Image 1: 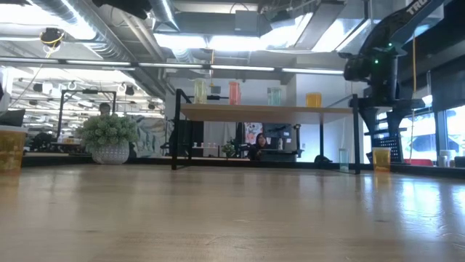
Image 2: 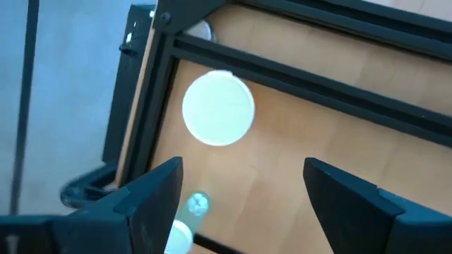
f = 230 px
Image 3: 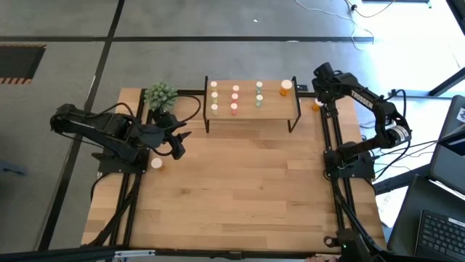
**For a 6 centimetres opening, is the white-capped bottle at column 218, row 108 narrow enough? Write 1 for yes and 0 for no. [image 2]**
1

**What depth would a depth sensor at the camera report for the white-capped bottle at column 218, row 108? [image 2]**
About 13.7 centimetres.

